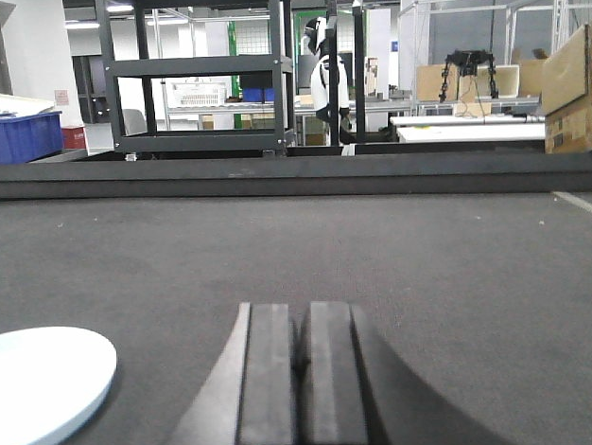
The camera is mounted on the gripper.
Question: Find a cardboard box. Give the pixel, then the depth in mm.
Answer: (570, 85), 992 millimetres

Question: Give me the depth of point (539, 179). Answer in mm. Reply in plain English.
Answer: Looks like 963 millimetres.

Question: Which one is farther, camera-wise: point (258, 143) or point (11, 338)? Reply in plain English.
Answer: It's point (258, 143).

